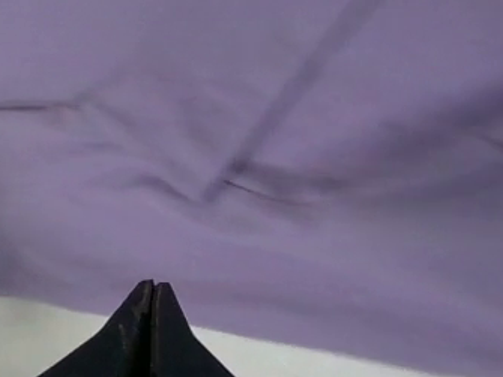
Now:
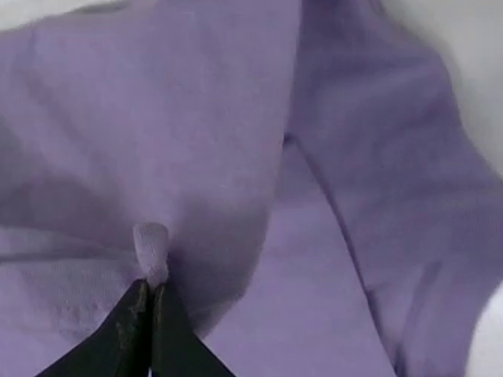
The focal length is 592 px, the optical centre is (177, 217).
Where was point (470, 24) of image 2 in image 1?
out of view
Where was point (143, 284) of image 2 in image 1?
on the gripper
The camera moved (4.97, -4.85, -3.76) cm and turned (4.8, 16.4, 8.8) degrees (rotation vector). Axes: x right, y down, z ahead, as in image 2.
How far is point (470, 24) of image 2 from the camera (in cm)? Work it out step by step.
Same point in image 1: out of view, so can't triangulate
Depth ~ 19.9 cm
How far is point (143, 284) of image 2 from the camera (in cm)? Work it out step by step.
Same point in image 1: it moves with the camera, so can't triangulate
Depth ~ 14.4 cm
